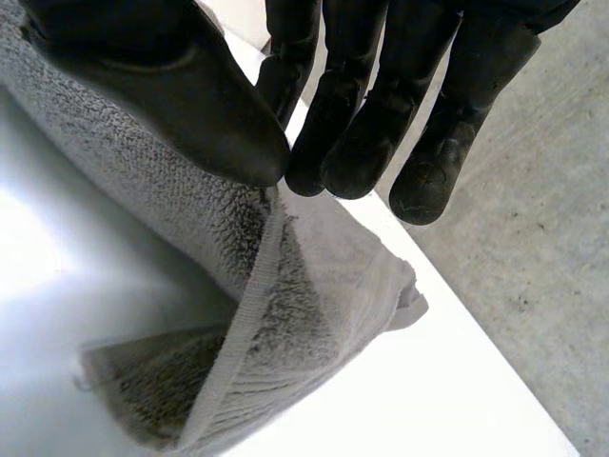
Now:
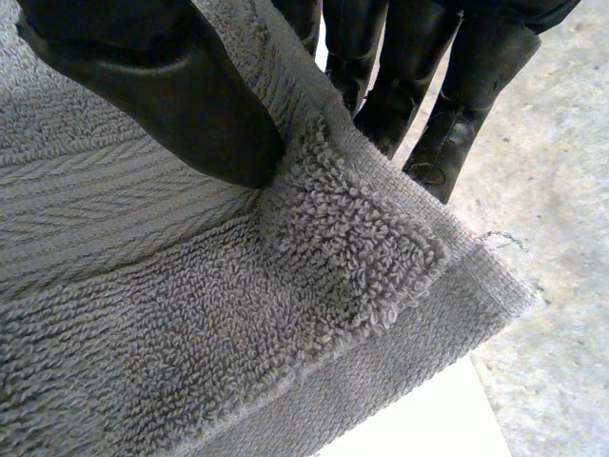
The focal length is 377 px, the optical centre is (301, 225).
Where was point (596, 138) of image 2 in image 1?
out of view
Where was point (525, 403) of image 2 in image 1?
out of view
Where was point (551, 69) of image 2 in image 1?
[593, 237]
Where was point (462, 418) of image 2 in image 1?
out of view
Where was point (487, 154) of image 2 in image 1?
[565, 306]
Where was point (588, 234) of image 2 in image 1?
out of view
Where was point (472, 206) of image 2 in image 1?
[567, 351]
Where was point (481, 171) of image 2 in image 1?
[564, 320]
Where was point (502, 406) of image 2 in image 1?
out of view
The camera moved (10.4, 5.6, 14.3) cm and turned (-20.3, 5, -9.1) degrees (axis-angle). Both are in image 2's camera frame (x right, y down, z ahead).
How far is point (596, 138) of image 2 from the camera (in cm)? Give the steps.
Same point in image 1: out of view, so can't triangulate
Depth by eye ≈ 38.7 cm
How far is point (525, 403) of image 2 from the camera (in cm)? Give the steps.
Same point in image 1: out of view, so can't triangulate
Depth by eye ≈ 45.8 cm
